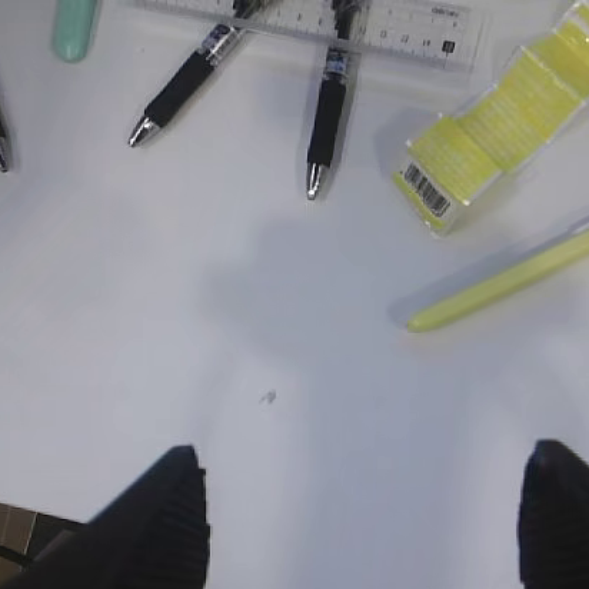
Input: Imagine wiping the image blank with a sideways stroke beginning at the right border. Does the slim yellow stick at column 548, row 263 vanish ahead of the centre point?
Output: Yes.
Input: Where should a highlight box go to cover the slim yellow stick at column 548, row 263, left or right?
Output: Right.
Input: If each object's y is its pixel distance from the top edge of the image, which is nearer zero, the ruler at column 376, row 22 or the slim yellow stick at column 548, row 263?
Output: The ruler.
